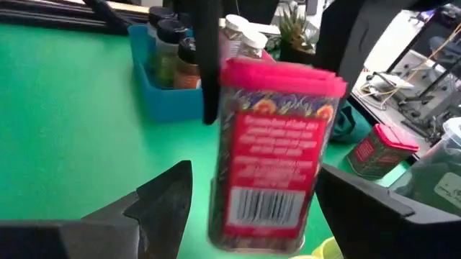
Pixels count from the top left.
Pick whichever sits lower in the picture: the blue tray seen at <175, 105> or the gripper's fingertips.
The gripper's fingertips are lower in the picture.
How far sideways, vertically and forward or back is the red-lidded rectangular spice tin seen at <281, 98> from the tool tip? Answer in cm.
Estimate: 0.6 cm right, 3.8 cm up and 1.7 cm back.
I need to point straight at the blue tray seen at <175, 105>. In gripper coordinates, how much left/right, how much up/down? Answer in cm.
To line the gripper up with the blue tray seen at <175, 105> in its own frame, it should move 9.4 cm left and 2.8 cm down.
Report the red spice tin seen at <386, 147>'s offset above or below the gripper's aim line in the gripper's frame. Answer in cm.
The up/down offset of the red spice tin seen at <386, 147> from the tool axis, in the gripper's frame, is 9.2 cm down.
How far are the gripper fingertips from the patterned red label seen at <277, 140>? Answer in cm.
That's about 2.9 cm.
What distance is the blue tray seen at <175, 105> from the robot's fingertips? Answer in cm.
About 25.0 cm from the blue tray.
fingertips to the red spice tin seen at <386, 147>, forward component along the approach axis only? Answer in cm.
That'd be 22.3 cm.
